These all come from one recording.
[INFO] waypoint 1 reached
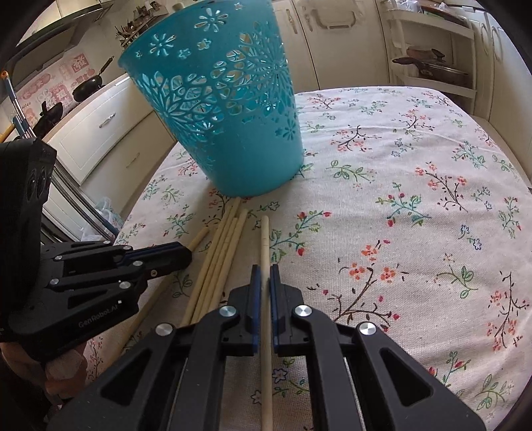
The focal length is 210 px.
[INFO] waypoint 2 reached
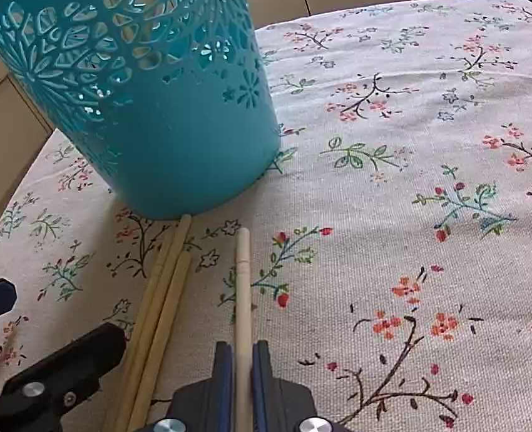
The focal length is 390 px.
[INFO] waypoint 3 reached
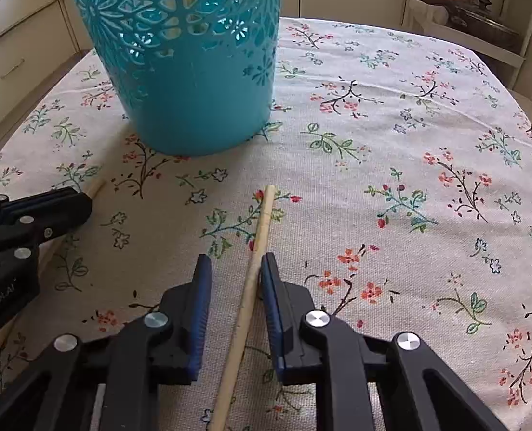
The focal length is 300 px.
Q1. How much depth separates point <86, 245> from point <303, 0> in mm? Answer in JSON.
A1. {"estimate_mm": 675}

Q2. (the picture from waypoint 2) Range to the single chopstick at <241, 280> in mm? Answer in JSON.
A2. {"estimate_mm": 144}

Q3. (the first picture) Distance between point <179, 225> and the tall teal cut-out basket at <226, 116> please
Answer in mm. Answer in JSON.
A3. {"estimate_mm": 120}

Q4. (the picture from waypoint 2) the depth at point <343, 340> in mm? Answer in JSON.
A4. {"estimate_mm": 122}

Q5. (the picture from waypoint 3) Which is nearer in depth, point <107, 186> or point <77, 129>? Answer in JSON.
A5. {"estimate": "point <107, 186>"}

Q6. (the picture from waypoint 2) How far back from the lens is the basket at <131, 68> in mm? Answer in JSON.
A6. {"estimate_mm": 128}

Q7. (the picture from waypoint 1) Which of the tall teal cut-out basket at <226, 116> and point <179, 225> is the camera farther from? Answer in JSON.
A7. {"estimate": "point <179, 225>"}

